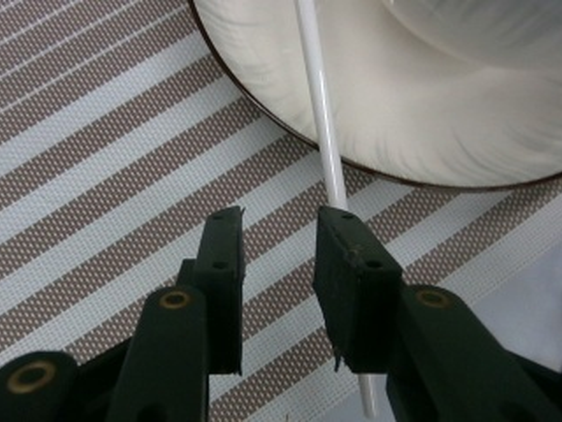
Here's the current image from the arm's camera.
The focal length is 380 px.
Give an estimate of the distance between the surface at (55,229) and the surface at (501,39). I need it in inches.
6.1 inches
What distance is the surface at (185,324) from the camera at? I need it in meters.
0.062 meters
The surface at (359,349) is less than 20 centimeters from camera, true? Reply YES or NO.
YES
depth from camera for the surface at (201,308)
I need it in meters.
0.066 meters
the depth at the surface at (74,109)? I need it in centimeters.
14.2 centimeters
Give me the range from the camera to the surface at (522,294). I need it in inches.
6.0 inches
